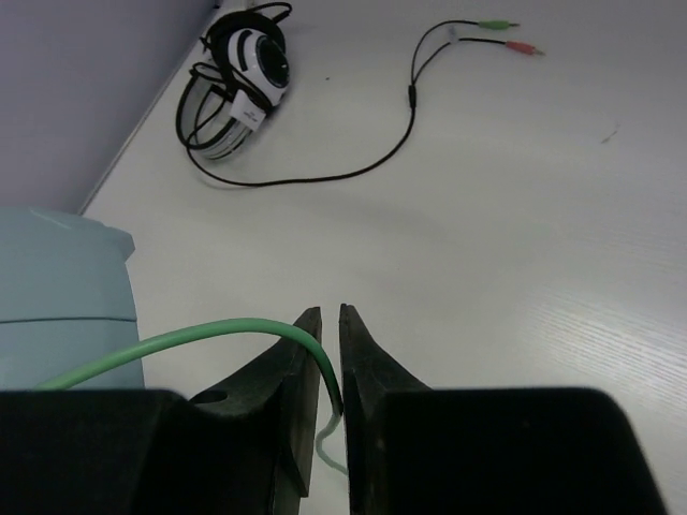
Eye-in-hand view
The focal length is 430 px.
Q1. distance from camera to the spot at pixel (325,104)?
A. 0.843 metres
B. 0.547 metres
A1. B. 0.547 metres

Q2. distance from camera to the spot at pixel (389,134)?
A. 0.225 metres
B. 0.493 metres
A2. B. 0.493 metres

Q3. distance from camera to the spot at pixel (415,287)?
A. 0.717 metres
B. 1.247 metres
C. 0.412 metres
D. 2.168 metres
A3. C. 0.412 metres

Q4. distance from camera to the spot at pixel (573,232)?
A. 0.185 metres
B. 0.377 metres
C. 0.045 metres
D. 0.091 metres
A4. B. 0.377 metres

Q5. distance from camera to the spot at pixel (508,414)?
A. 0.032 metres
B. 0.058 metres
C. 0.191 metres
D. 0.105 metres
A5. A. 0.032 metres

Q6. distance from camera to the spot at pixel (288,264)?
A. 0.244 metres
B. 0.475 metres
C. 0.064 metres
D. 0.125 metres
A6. B. 0.475 metres

